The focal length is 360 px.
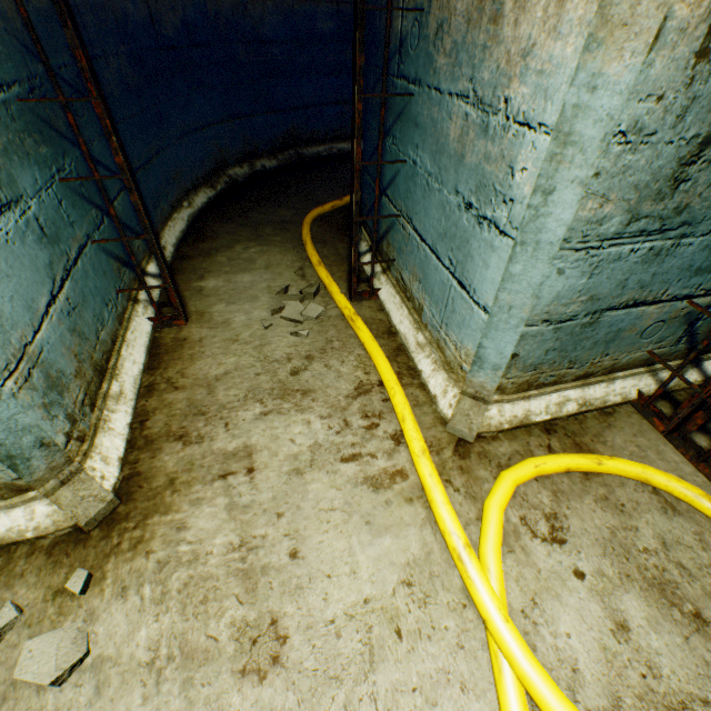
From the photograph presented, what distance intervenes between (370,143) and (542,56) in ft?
5.66

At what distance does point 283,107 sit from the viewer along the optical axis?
4477 millimetres

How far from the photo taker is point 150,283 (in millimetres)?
2498

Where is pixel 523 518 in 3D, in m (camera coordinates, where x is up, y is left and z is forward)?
(-0.68, -0.70, 1.48)

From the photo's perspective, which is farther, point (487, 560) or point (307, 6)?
point (307, 6)

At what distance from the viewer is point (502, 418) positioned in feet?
5.74

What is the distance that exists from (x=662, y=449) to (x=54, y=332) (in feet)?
9.10

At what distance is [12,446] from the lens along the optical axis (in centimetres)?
119

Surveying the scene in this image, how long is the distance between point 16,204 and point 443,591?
2.11 meters

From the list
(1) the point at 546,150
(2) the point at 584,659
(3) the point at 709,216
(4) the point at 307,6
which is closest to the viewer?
(1) the point at 546,150

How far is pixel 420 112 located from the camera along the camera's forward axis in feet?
5.69

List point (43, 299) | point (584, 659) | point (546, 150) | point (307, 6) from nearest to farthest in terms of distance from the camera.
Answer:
point (546, 150), point (584, 659), point (43, 299), point (307, 6)

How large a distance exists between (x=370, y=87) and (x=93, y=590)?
9.92ft

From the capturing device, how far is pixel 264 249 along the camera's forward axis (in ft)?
10.2

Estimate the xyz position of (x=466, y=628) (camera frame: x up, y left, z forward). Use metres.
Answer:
(-0.93, -0.38, 1.21)

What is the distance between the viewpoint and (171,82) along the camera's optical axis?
316 centimetres

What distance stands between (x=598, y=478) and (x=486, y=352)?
0.78m

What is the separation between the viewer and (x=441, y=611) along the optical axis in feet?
4.07

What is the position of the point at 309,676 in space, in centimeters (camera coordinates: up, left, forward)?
(-100, 14, 111)

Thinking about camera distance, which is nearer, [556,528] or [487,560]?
[487,560]

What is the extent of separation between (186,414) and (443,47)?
2.02 m

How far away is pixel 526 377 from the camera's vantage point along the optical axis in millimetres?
1667

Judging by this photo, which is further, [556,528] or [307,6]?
[307,6]
